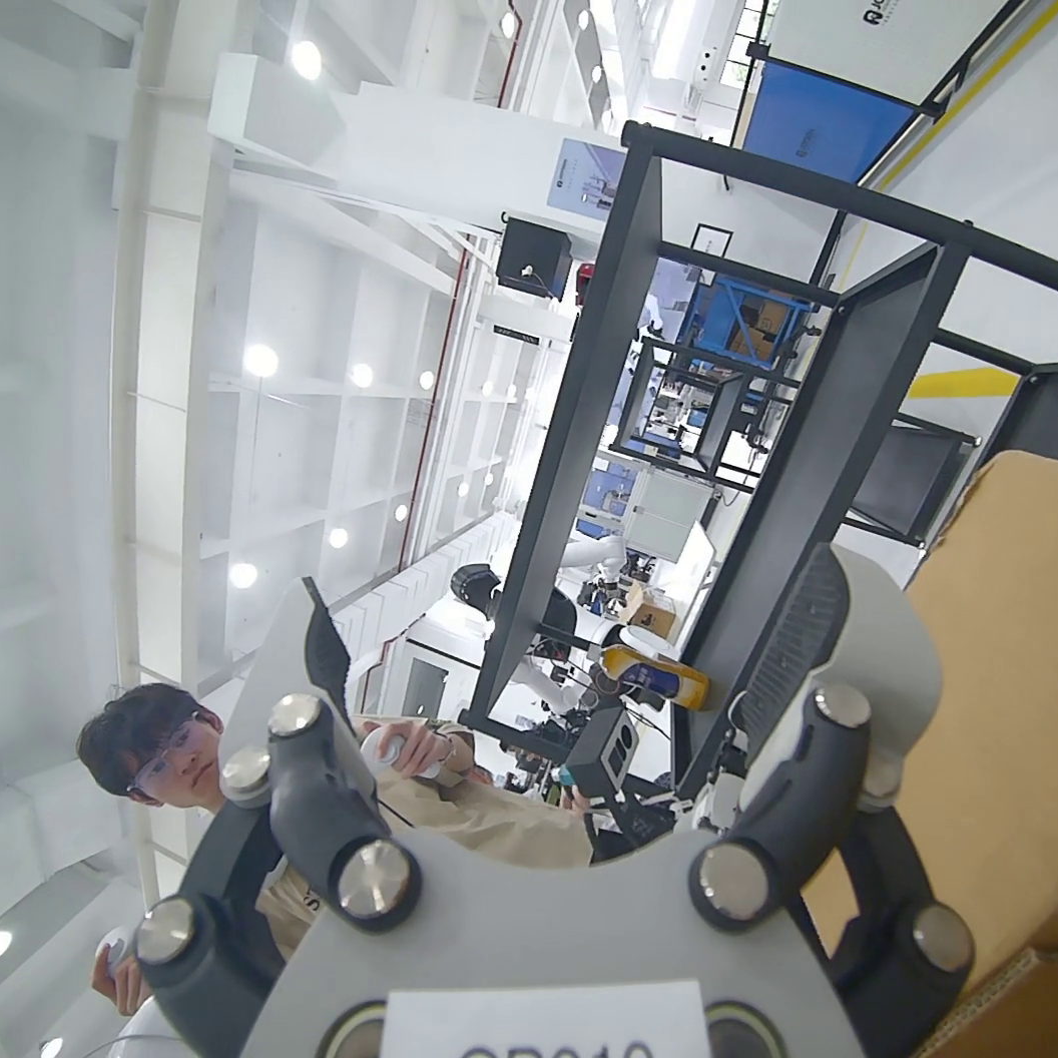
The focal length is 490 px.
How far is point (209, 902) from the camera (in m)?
0.063
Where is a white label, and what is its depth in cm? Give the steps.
Position in the image: (616, 1019)
Edge pixels: (386, 1019), (704, 1019)
Size in the image = 704 - 386 = 318 px
Actual size: about 3.1 cm
Depth = focal length * actual size / size in the image = 490 * 3.1 / 318 = 4.8 cm
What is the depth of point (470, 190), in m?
3.219
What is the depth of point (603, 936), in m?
0.054
